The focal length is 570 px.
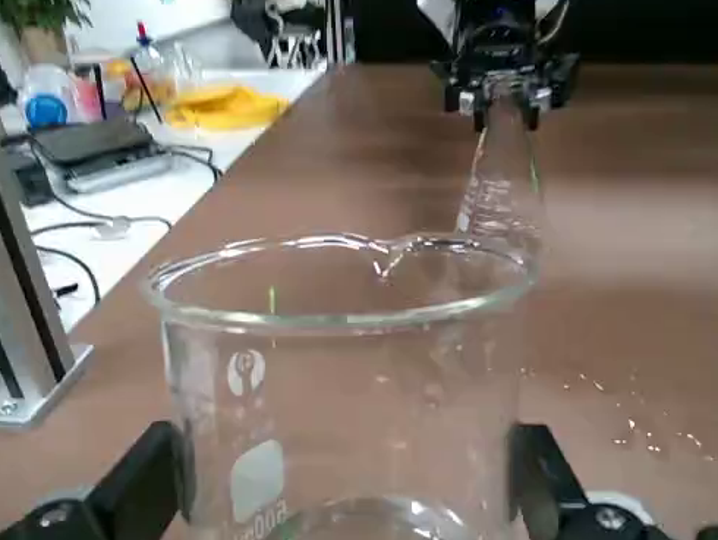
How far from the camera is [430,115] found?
991mm

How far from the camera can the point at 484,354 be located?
0.164 meters

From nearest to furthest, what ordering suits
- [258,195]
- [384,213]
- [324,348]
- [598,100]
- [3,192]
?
1. [324,348]
2. [3,192]
3. [384,213]
4. [258,195]
5. [598,100]

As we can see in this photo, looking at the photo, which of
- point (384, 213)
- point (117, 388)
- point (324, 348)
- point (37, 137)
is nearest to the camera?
point (324, 348)

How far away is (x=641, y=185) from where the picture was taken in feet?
2.243

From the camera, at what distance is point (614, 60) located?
131.2cm

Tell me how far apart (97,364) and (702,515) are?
0.413 m

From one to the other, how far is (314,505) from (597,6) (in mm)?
1412

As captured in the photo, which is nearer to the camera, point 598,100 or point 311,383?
point 311,383

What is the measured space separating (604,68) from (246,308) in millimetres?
1316

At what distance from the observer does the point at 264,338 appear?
0.441ft

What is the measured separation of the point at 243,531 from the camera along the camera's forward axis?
14.7cm

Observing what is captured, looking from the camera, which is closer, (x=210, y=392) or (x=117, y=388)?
(x=210, y=392)

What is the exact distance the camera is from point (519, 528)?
27.4cm

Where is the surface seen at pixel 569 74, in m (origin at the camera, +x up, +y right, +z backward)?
(0.160, 0.172, -0.449)

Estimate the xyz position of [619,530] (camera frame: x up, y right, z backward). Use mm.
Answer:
(-43, 43, -92)

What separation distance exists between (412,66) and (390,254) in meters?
1.266

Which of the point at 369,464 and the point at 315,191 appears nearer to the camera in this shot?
the point at 369,464

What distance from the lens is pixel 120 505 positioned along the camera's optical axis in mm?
111

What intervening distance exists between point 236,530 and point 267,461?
0.020m

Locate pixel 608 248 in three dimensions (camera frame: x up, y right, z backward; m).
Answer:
(0.021, 0.250, -0.555)

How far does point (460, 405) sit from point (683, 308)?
387mm

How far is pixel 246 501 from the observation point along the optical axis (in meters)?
0.145
